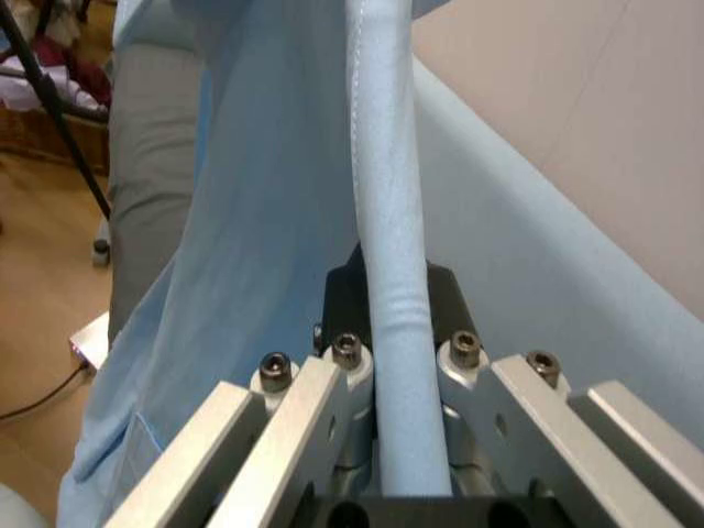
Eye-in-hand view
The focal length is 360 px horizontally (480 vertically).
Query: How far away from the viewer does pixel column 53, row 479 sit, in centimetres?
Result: approximately 84.3 centimetres
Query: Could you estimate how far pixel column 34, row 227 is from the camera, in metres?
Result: approximately 1.239 metres
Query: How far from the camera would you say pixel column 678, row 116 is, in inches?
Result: approximately 20.5 inches
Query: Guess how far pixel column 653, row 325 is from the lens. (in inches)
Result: approximately 18.8 inches
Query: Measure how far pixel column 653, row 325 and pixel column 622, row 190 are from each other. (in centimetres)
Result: approximately 19.4 centimetres
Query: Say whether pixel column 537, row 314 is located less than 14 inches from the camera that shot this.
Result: no
